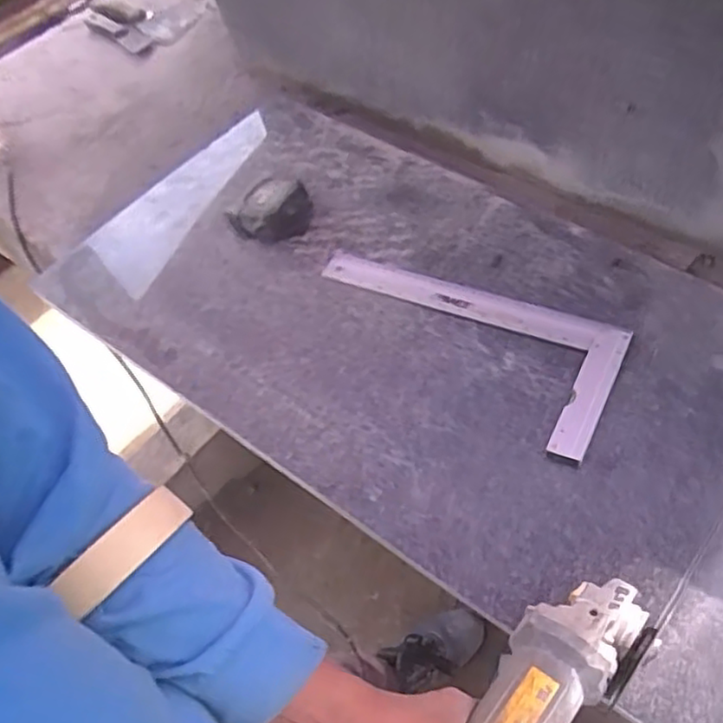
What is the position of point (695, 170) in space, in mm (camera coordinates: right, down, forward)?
(365, -204, 705)

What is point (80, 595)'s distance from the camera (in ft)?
1.14

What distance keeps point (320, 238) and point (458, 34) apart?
28.3 centimetres

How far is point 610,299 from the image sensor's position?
0.71m

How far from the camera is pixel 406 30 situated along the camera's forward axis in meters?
0.87

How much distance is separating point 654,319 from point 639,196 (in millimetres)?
177

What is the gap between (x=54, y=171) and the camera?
108.8cm

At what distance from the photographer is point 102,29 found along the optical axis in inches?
52.62

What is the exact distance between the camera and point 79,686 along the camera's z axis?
0.943ft

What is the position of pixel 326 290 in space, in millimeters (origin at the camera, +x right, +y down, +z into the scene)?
(-30, -74, 799)

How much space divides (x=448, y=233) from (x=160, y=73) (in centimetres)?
67.4

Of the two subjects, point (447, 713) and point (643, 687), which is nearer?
point (447, 713)

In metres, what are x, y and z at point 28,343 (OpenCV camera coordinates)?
(-0.158, -0.004, 0.367)

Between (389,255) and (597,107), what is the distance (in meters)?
0.28

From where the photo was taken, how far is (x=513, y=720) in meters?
0.40

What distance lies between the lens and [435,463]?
62.8cm

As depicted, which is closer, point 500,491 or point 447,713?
point 447,713

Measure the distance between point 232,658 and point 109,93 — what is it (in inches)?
42.78

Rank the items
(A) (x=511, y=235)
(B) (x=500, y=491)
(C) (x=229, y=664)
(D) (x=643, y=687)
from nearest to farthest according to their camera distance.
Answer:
(C) (x=229, y=664), (D) (x=643, y=687), (B) (x=500, y=491), (A) (x=511, y=235)

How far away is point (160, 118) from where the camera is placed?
3.773 feet

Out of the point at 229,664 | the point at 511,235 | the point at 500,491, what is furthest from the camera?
the point at 511,235

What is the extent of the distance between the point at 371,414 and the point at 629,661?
0.34 m
